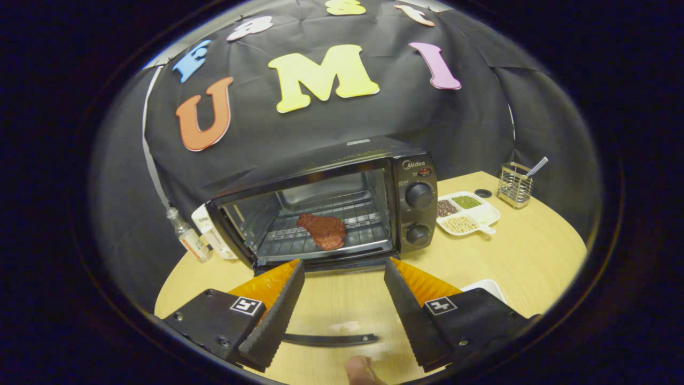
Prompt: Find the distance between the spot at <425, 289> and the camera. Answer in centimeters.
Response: 8.5 cm.

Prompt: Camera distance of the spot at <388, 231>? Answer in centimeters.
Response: About 25.6 cm from the camera.

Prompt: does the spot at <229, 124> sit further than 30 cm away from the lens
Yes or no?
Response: Yes.

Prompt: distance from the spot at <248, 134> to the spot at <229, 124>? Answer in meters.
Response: I get 0.104 m.

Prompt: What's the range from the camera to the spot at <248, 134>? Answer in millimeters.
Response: The depth is 494 mm.

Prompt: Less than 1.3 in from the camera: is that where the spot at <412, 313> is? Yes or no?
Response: No.

